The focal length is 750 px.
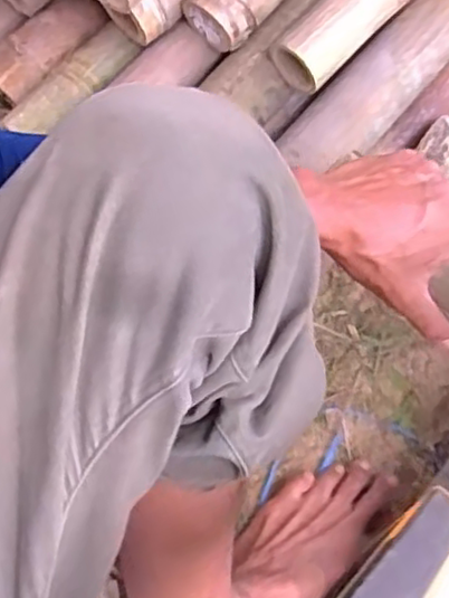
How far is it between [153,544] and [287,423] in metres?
0.133

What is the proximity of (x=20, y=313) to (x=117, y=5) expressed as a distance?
1.308 feet

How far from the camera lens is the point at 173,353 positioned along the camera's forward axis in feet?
0.985

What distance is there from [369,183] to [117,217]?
0.267 m

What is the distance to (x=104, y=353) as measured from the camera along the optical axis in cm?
30.6

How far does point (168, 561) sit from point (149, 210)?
257 mm

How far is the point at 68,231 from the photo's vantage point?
0.948 feet

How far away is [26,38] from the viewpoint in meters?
0.723

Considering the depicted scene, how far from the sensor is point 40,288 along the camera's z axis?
297 mm

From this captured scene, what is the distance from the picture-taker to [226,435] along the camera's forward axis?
1.144 ft

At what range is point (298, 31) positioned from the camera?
0.616 meters

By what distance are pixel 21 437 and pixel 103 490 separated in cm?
4.9

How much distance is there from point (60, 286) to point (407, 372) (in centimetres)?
46.4

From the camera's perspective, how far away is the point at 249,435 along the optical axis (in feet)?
1.155

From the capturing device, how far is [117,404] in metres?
0.315

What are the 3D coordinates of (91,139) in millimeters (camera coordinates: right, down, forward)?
(-52, -63, 291)

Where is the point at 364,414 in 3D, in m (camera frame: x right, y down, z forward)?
(0.126, 0.101, 0.688)

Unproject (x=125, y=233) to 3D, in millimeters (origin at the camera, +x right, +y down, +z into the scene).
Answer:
(-37, -25, 282)
